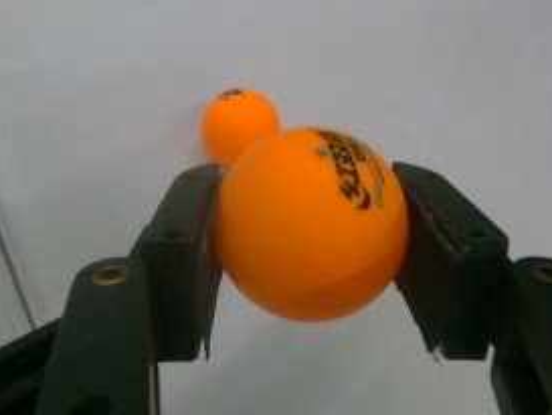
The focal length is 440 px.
Query: How wide is the held orange ball from the gripper's point of view, in cm? Leave out the unit.
Result: 3.4
Query: What's the range from the camera to the held orange ball, in cm? Leave out the unit.
Result: 6.6
